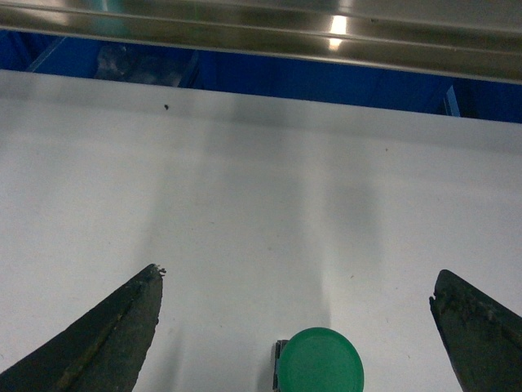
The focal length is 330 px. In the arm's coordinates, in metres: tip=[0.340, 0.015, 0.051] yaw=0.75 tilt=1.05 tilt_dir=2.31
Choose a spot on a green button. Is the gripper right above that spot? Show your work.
Green button: pixel (321, 359)
Where the gripper would land: (278, 335)
Gap right in the picture ≈ 0.016 m
Gap up in the picture ≈ -0.020 m
Picture right, in the arm's axes = (cos(yaw), sin(yaw)) = (cos(0.75), sin(0.75)) = (0.732, 0.682)
Picture up, in the arm's axes = (-sin(yaw), cos(yaw)) = (-0.682, 0.732)
Move = gap right * picture right + gap up * picture up = 0.016 * (0.732, 0.682) + (-0.020) * (-0.682, 0.732) = (0.025, -0.004) m
Target = tip + move = (0.340, 0.015) + (0.025, -0.004) = (0.365, 0.011) m
Length of the move = sqrt(0.025^2 + (-0.004)^2) = 0.025 m
Lined up (within 0.02 m)? 0.025 >= 0.02, so no
